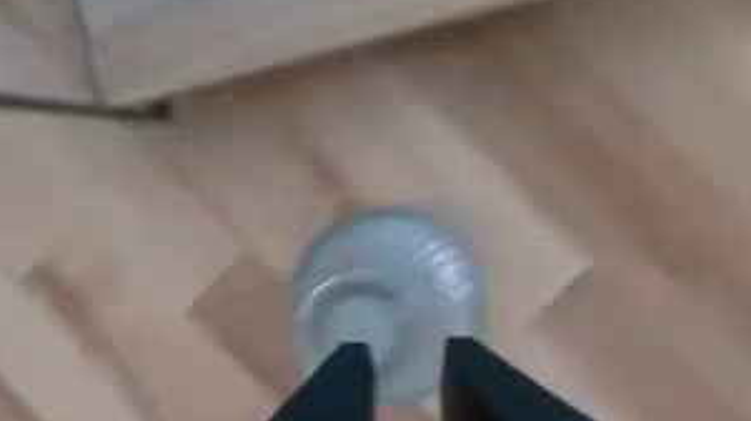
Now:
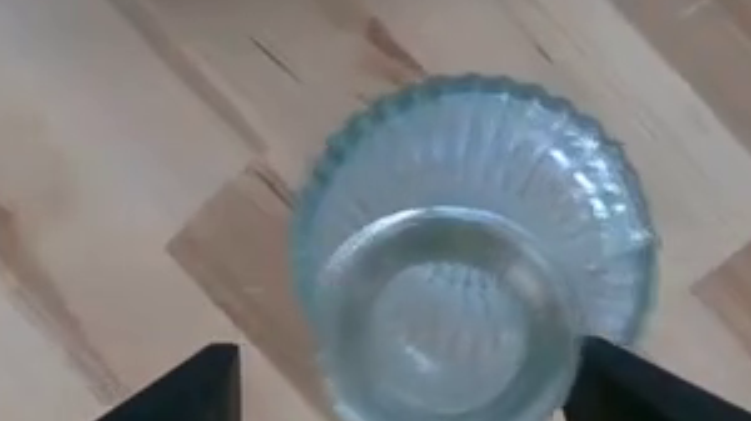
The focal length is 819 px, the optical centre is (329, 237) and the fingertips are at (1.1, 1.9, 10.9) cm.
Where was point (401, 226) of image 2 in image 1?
[339, 282]
